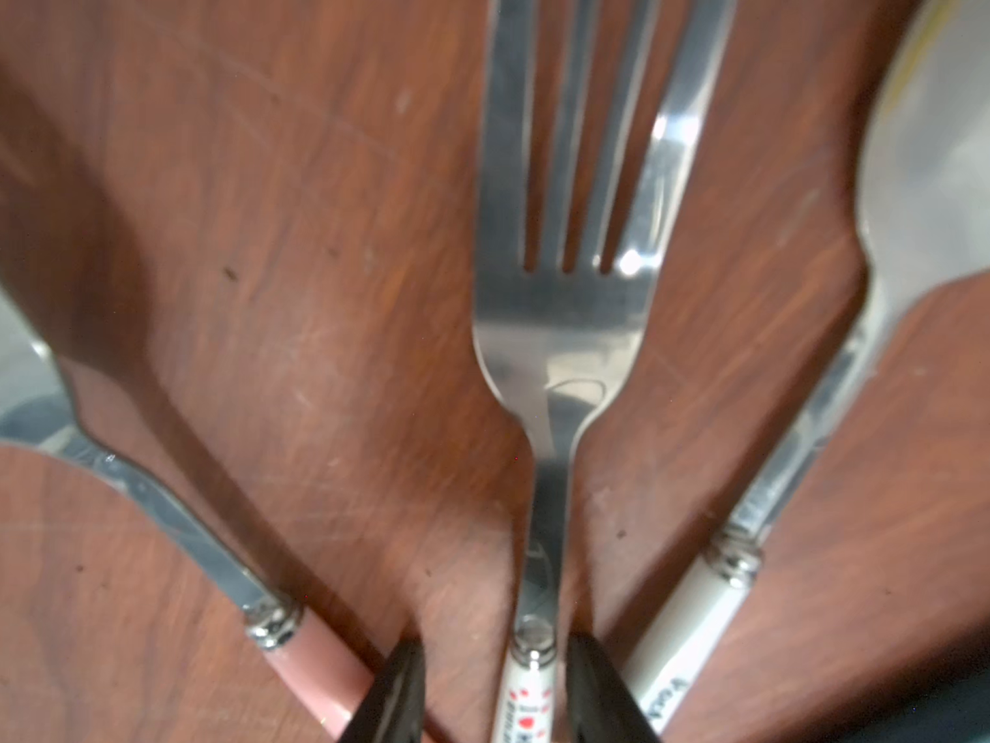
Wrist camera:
[request] When the fork near column 561, row 326 is pulled away from the spoon near column 941, row 170, which side of the fork near column 561, row 326 goes last, right or left? Format: JSON
[reply] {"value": "right"}
[request] From the camera's point of view, which way should the gripper move to get away from the spoon near column 941, row 170, right or left? Format: JSON
[reply] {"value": "left"}
